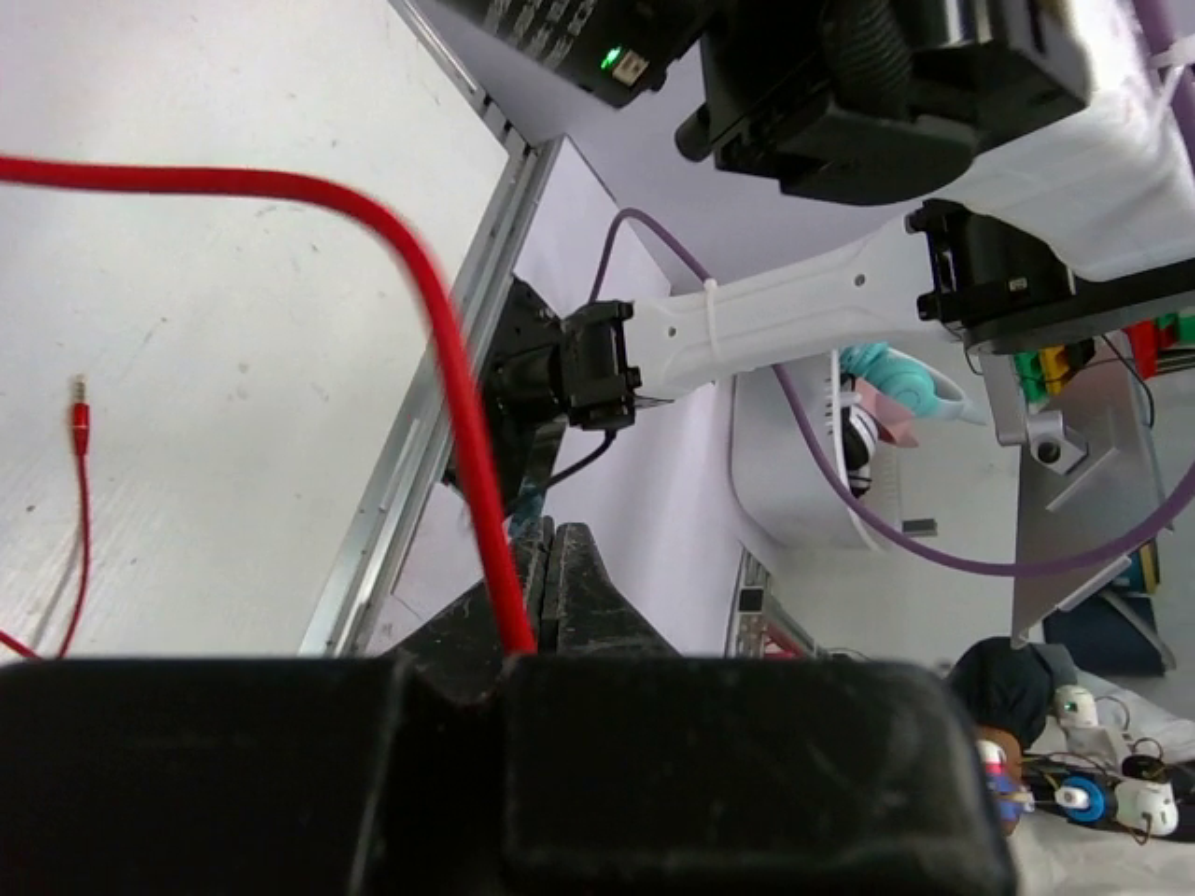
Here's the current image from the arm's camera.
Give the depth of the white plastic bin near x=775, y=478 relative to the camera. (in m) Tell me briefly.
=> Estimated at 0.899 metres.
